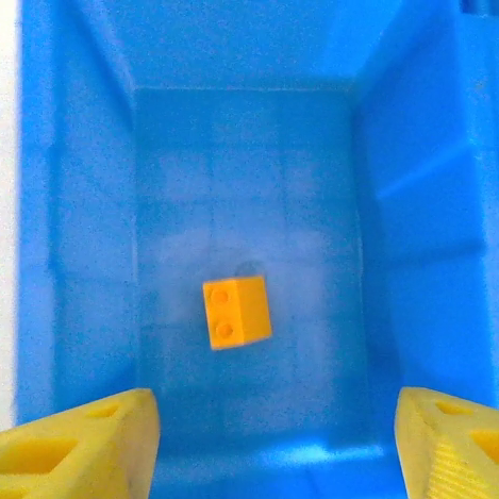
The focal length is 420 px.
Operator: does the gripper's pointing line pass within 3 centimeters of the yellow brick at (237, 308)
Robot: no
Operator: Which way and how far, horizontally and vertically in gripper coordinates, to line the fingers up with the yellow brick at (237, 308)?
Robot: left: 1.8 centimeters, then down: 3.8 centimeters
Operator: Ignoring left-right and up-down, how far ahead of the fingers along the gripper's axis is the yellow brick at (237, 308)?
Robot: about 10.0 centimeters
